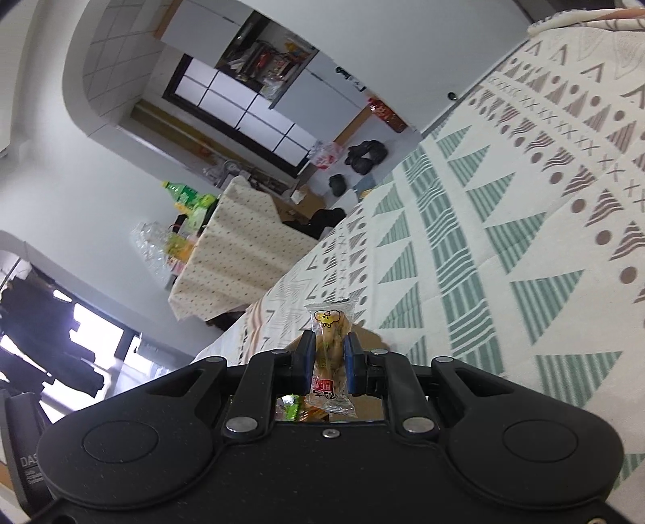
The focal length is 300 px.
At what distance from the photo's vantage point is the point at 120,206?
1.587m

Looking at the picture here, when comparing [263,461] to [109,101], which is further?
[109,101]

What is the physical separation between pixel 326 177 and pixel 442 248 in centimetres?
218.4

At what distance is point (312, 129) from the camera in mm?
2490

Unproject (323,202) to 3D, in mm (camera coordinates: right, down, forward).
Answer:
(-53, -456, 2142)

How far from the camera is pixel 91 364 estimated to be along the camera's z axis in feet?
6.475

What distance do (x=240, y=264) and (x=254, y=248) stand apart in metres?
0.073

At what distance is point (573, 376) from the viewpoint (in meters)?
0.155

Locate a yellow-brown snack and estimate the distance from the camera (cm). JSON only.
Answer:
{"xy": [329, 346], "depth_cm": 12.6}

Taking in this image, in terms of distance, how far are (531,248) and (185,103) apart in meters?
3.500

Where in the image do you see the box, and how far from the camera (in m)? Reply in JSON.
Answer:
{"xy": [370, 339], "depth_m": 0.320}

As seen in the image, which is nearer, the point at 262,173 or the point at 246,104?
the point at 246,104

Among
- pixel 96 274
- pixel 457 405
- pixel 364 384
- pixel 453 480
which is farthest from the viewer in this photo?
pixel 96 274

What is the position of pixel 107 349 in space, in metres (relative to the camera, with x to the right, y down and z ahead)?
(-2.118, 0.797, 2.197)

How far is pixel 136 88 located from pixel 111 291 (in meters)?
2.314

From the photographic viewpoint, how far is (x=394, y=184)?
535 millimetres

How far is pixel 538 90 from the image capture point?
0.289m

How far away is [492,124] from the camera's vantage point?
361 mm

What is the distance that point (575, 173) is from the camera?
0.219 metres
